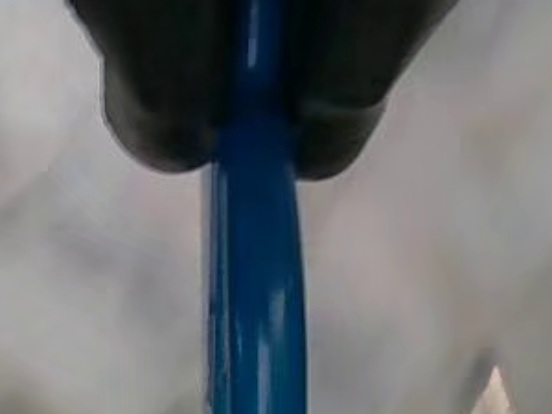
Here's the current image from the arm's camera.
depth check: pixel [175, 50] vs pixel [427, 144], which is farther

pixel [427, 144]

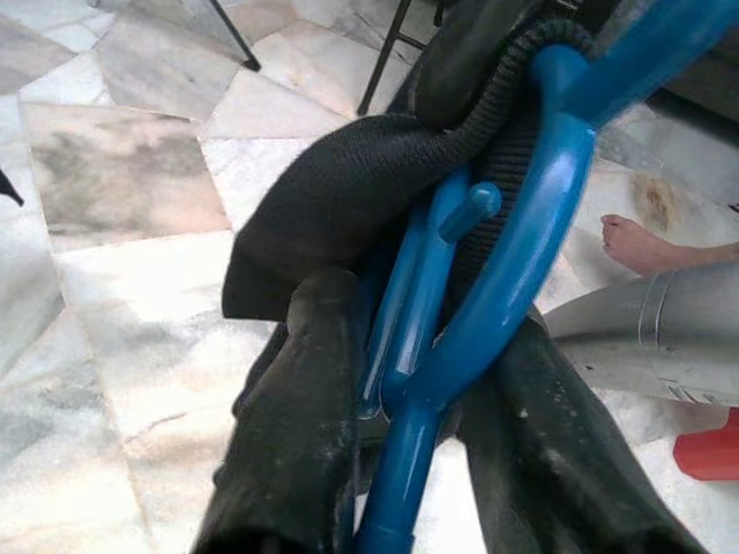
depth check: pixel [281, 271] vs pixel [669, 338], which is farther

pixel [669, 338]

